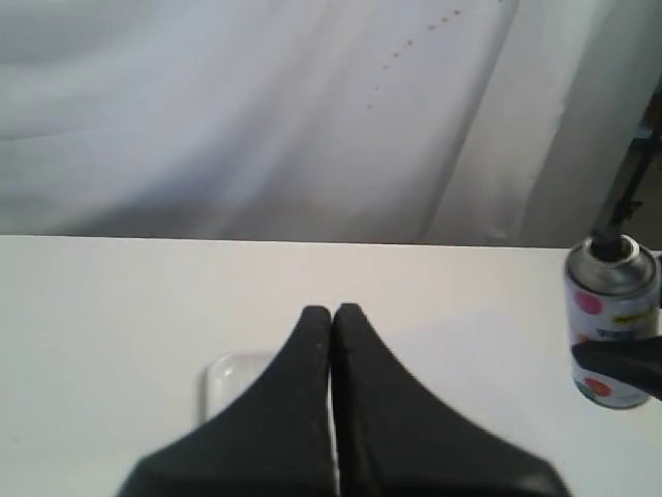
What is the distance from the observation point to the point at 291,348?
9.4cm

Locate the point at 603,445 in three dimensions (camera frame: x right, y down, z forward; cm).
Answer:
(26.6, 21.3, 49.8)

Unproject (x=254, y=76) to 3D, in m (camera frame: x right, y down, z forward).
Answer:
(-0.108, -0.217, 0.743)

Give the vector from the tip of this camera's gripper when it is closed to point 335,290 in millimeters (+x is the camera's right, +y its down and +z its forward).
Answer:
(7, 50, 524)

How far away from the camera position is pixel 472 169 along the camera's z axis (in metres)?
0.912

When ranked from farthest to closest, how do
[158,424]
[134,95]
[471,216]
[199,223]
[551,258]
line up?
[471,216]
[199,223]
[551,258]
[134,95]
[158,424]

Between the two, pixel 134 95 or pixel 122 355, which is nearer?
pixel 122 355

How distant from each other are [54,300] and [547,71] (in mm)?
787

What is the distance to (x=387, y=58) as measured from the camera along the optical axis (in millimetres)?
772

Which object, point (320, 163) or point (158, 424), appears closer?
point (158, 424)

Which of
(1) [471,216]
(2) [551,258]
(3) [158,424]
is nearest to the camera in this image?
(3) [158,424]

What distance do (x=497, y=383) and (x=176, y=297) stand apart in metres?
0.366

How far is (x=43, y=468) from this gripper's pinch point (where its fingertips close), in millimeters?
385

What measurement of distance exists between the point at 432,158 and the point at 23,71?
0.625 m

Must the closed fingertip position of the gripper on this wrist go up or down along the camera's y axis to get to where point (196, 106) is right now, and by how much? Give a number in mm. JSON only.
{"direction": "up", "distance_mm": 207}

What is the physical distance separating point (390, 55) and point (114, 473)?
0.637 meters

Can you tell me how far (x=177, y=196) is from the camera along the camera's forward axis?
81.8cm

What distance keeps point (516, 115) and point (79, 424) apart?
77.3 centimetres

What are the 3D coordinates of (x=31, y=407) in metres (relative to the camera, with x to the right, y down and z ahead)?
(-0.253, 0.155, 0.438)

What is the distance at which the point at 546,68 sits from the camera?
0.838 metres

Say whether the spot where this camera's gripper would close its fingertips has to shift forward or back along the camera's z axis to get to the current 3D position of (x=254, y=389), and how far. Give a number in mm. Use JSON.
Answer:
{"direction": "back", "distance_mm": 41}

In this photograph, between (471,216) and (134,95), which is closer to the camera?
(134,95)

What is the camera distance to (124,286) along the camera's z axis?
587mm

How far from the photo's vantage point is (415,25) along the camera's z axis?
0.755 meters

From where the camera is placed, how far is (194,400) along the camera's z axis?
471mm

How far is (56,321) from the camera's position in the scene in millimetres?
526

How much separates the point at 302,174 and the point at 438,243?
0.325 m
